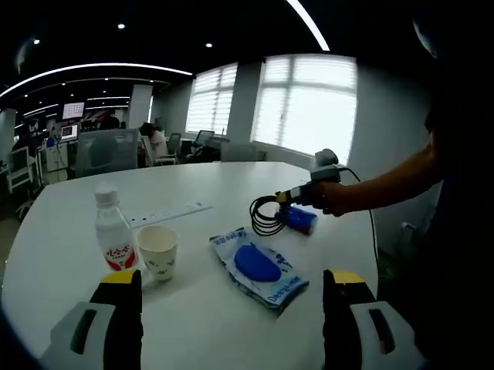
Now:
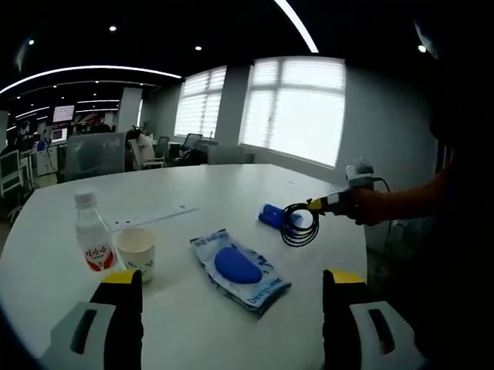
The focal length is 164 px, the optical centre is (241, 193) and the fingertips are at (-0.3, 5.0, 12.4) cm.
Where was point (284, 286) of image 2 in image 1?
[303, 284]
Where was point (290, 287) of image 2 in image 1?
[308, 286]
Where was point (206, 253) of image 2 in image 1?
[226, 251]
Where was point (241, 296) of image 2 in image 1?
[262, 294]
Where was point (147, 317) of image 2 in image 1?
[165, 314]
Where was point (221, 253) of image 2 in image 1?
[241, 251]
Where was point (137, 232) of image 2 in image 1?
[156, 230]
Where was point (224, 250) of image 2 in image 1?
[243, 248]
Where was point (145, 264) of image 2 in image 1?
[167, 263]
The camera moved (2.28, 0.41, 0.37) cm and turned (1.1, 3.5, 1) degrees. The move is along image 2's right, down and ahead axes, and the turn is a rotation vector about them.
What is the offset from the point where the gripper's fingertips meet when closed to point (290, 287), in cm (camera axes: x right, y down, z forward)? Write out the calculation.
In image 1: (308, 286)
Lens distortion: too large to triangulate
Depth by eye ≈ 26.4 cm
Right of the camera ≈ 9.4 cm
Down from the camera ≈ 18.1 cm
Offset = (right, down, depth) - fingertips = (9.4, 18.1, 26.4) - (-0.3, 5.0, 12.4) = (9.7, 13.1, 14.0) cm
Between the fingers? no
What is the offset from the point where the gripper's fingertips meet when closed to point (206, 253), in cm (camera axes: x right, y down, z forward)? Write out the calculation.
In image 1: (226, 251)
Lens distortion: too large to triangulate
Depth by eye ≈ 32.0 cm
Right of the camera ≈ -7.3 cm
Down from the camera ≈ 12.5 cm
Offset = (right, down, depth) - fingertips = (-7.3, 12.5, 32.0) - (-0.3, 5.0, 12.4) = (-7.0, 7.5, 19.6) cm
Between the fingers? no
